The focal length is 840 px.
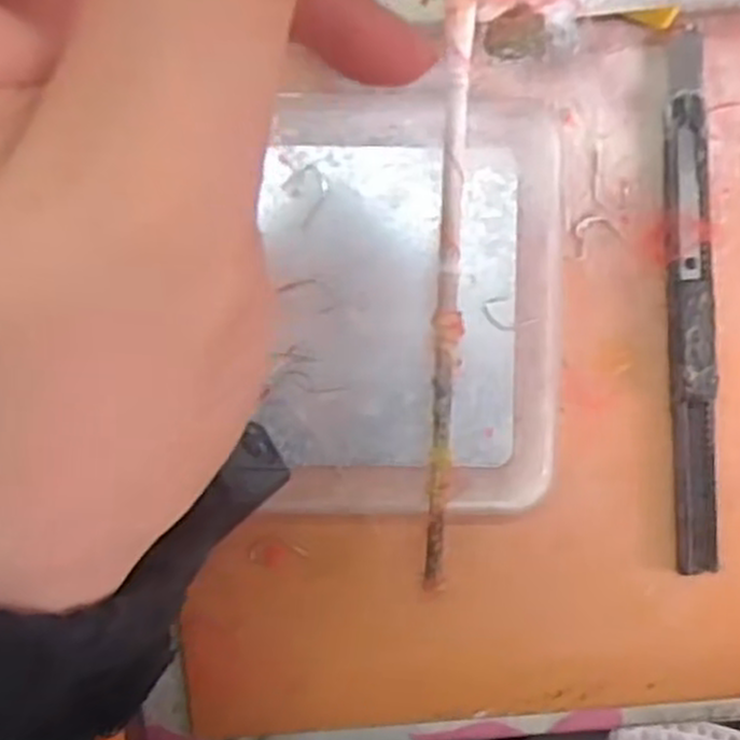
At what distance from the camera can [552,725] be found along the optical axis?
0.231 metres

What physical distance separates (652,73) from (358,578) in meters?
0.157

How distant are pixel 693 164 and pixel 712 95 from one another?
0.020 meters

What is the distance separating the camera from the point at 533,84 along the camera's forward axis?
0.768 feet

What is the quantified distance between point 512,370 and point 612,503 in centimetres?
4.7

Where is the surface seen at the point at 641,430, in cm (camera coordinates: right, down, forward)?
(7.6, 1.7, 22.9)

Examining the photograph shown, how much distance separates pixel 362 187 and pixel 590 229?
0.204 feet

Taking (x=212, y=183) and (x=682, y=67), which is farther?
(x=682, y=67)

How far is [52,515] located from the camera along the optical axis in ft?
0.326

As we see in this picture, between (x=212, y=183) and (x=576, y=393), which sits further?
(x=576, y=393)

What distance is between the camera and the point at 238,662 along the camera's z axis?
23.7cm

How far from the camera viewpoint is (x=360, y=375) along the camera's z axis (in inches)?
9.14

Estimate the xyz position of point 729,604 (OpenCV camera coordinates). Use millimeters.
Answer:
(103, 67, 226)

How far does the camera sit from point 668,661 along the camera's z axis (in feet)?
0.740

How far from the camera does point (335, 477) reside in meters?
0.233

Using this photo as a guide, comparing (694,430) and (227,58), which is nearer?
(227,58)

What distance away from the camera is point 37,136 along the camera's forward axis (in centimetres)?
8.7

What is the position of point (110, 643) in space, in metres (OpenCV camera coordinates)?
(-0.042, 0.045, 0.135)

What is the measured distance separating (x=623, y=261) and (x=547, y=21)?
0.062 metres

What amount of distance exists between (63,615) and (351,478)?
12.1cm

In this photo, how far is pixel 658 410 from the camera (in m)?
0.229
